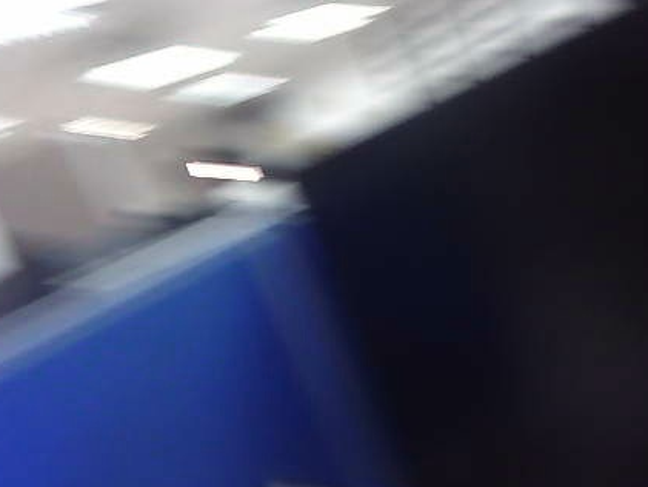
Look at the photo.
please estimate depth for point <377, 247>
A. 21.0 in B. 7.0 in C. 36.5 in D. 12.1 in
A
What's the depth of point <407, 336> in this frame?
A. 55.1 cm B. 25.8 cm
A
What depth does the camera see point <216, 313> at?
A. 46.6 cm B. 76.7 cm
B
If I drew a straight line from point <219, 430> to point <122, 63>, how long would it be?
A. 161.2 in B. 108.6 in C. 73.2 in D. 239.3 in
B
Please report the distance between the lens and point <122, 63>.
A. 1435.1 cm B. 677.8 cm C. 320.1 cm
C
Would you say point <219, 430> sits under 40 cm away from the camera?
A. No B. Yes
A
